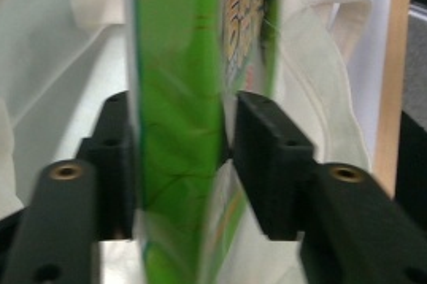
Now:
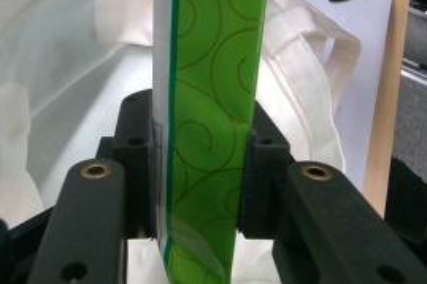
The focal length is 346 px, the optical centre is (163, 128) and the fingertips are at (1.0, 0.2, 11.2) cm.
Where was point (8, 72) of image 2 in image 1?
out of view
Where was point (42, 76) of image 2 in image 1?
[18, 78]
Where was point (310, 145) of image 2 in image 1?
[325, 134]
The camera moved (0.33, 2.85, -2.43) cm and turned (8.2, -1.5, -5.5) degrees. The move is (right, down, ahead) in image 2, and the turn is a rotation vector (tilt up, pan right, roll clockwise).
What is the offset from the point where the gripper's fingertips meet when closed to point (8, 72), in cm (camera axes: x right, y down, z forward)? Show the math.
Match in image 1: out of view, so can't triangulate
Depth ≈ 19.8 cm
Right of the camera = (x - centre x) * depth / focal length = (8 - 163) * 19.8 / 346 = -8.9 cm
Down from the camera = (y - centre y) * depth / focal length = (72 - 128) * 19.8 / 346 = -3.2 cm
Offset = (right, down, depth) - fingertips = (-8.9, -3.2, 19.8) - (1.0, 0.2, 11.2) = (-9.9, -3.4, 8.6) cm
If I closed now, would that point be between the fingertips? no
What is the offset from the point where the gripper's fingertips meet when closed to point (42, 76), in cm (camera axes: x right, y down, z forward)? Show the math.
Match in image 1: (18, 78)
Lens distortion: small
Corrected for the turn = (18, 78) rotated by (-8.2, 1.5, 5.5) degrees = (33, 115)
Disparity in y = 115 - 76 = 39 px
Pixels from centre = 115 - 128 = -13 px
Depth = (focal length * move down - pixels from centre * move ahead) / disparity = (346 * 2.85 - (-13) * (-2.43)) / 39 = (986.1 - 31.59) / 39 = 954.51 / 39 = 24.5 cm
Right of the camera = (x - centre x) * depth / focal length = (42 - 163) * 24.5 / 346 = -8.6 cm
Down from the camera = (y - centre y) * depth / focal length = (76 - 128) * 24.5 / 346 = -3.7 cm
Offset = (right, down, depth) - fingertips = (-8.6, -3.7, 24.5) - (1.0, 0.2, 11.2) = (-9.6, -3.9, 13.3) cm
If I closed now, would that point be between the fingertips? no
